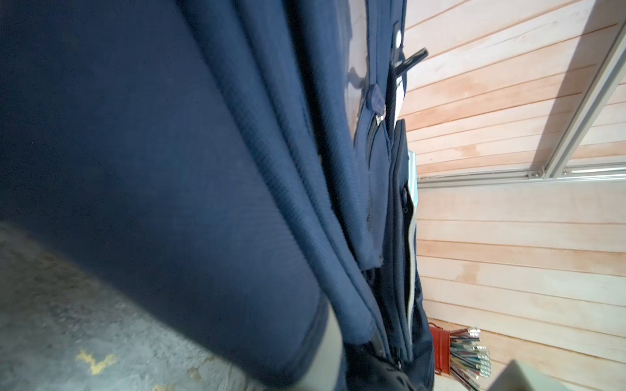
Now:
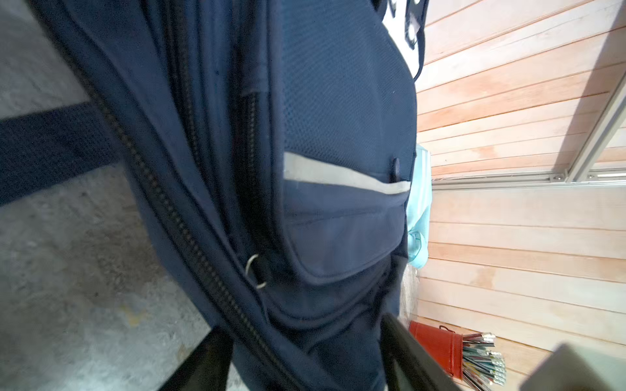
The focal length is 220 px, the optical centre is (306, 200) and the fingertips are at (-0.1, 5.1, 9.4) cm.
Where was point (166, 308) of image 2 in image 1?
[136, 348]
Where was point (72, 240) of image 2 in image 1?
[17, 291]
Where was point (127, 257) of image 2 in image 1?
[86, 300]
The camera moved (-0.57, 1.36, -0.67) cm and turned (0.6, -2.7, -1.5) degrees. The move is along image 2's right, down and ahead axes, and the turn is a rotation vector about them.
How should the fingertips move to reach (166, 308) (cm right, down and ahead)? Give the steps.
Same point in image 1: (136, 348)
Lens distortion: small
With the camera's turn undone = (136, 348) rotated by (-0.6, 2.7, 1.5) degrees = (147, 342)
Shift in y = 342 - 308 = 34 px
Pixels from centre = 342 - 200 = 142 px
Depth = (focal length × move down - pixels from centre × move ahead) / shift = (220 × 1.36 - 142 × (-0.67)) / 34 = (299.2 - (-95.14)) / 34 = 394.34 / 34 = 11.6 cm
Right of the camera ≈ -7.4 cm
Down from the camera ≈ 5.3 cm
From the fingertips = (right, down, depth) - fingertips = (-7.4, 5.3, 11.6) - (-0.1, 5.1, 9.4) = (-7.3, 0.2, 2.2) cm
Would closing now pinch that exact spot? no
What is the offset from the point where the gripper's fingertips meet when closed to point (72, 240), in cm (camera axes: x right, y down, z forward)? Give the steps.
Same point in image 1: (17, 291)
Lens distortion: small
With the camera's turn undone = (17, 291) rotated by (-0.6, 2.7, 1.5) degrees = (40, 281)
Shift in y = 281 - 240 = 41 px
Pixels from centre = 281 - 200 = 81 px
Depth = (focal length × move down - pixels from centre × move ahead) / shift = (220 × 1.36 - 81 × (-0.67)) / 41 = (299.2 - (-54.27)) / 41 = 353.47 / 41 = 8.6 cm
Right of the camera = (x - centre x) × depth / focal length = (72 - 306) × 8.6 / 220 = -9.1 cm
Down from the camera = (y - centre y) × depth / focal length = (240 - 200) × 8.6 / 220 = 1.6 cm
From the fingertips = (right, down, depth) - fingertips = (-9.1, 1.6, 8.6) - (-0.1, 5.1, 9.4) = (-9.0, -3.5, -0.8) cm
Would closing now pinch that exact spot? no
